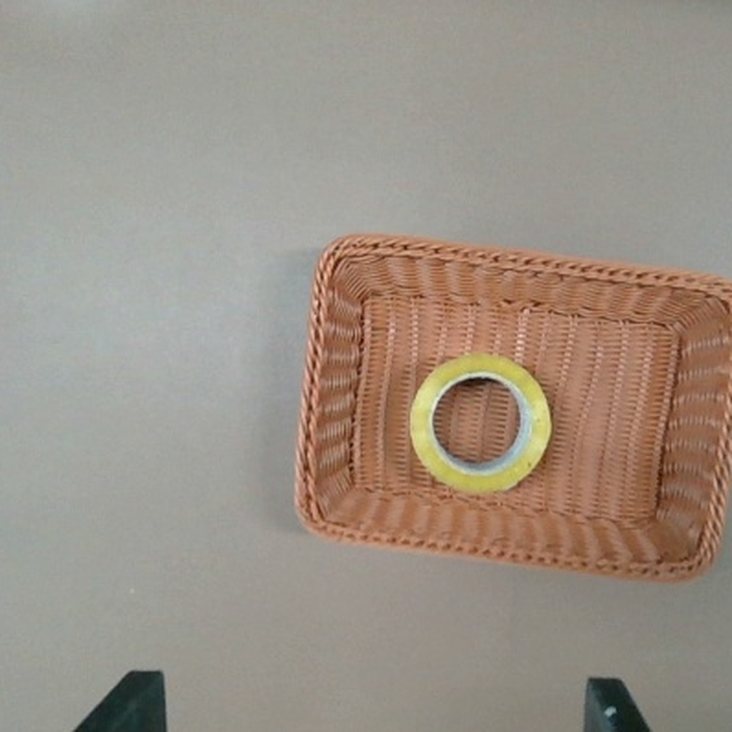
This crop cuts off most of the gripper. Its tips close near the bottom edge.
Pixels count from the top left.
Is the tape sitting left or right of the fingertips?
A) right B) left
A)
